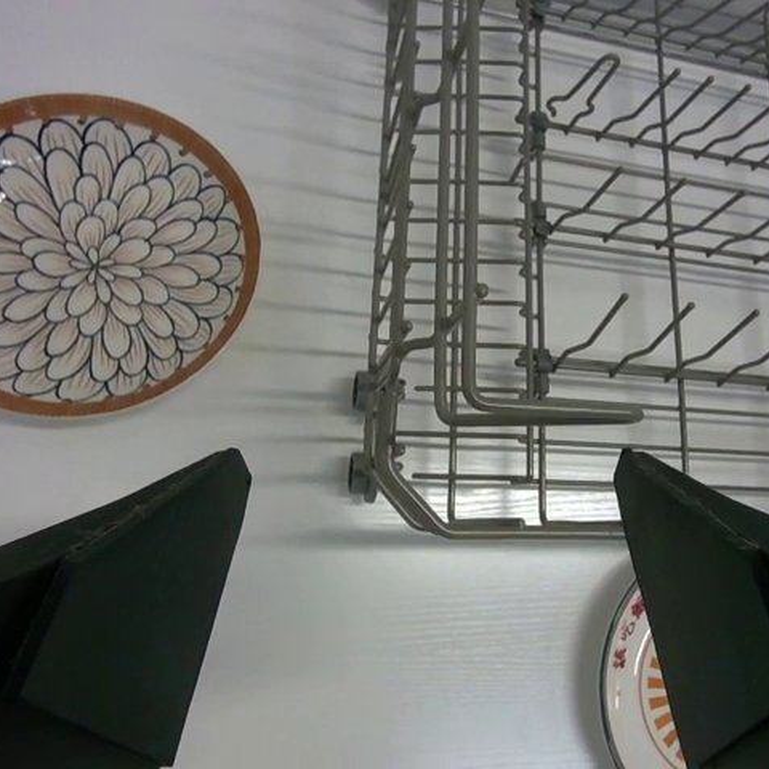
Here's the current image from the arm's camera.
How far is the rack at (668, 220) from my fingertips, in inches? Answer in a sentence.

From the fingertips, the distance to the rack comes to 16.4 inches.

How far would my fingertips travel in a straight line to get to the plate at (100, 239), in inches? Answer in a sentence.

The plate at (100, 239) is located 13.6 inches from the end effector's fingertips.

